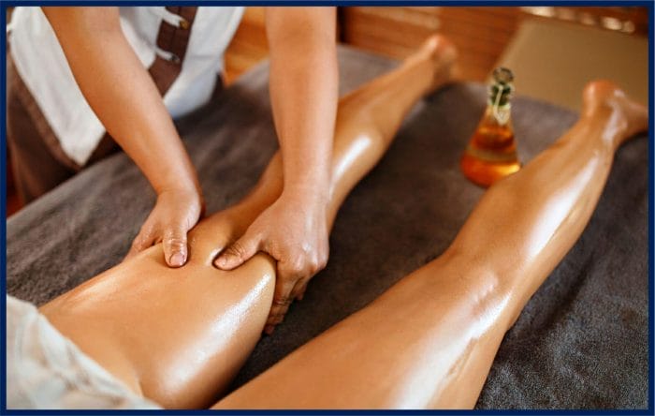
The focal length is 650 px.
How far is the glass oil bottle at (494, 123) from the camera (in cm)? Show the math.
Edge pixels: (512, 72), (472, 182)
Actual size ~ 20.4 cm
Size in the image = sqrt((512 - 472)**2 + (182 - 72)**2) = 117 px
Distance = focal length * actual size / size in the image = 650 * 20.4 / 117 = 113.3 cm
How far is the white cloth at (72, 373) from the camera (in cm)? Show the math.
Edge pixels: (6, 407), (159, 407)
Actual size ~ 14.8 cm
Size in the image = 159 - 6 = 153 px
Distance = focal length * actual size / size in the image = 650 * 14.8 / 153 = 62.9 cm
